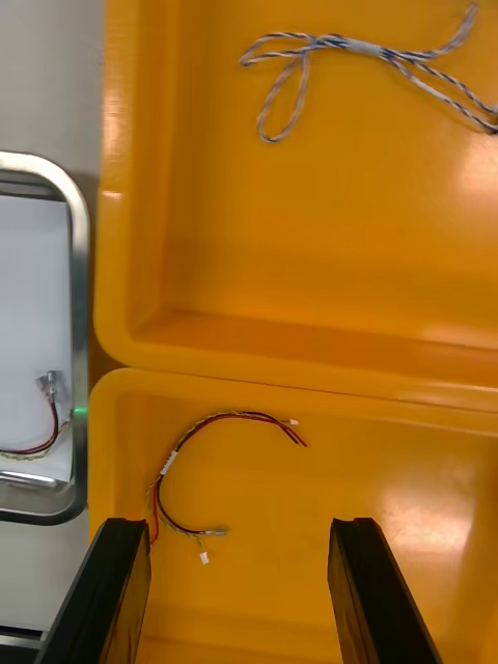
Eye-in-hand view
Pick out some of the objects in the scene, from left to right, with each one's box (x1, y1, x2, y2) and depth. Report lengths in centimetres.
1. metal tray: [0, 151, 89, 525], 30.9 cm
2. white paper sheet: [0, 196, 72, 480], 28.0 cm
3. red black wire harness: [0, 371, 68, 461], 30.3 cm
4. orange plastic bin: [89, 369, 498, 664], 31.0 cm
5. orange plastic bin: [95, 0, 498, 410], 26.8 cm
6. red black wire harness: [147, 411, 307, 549], 32.5 cm
7. blue white twisted cable: [240, 3, 498, 143], 24.0 cm

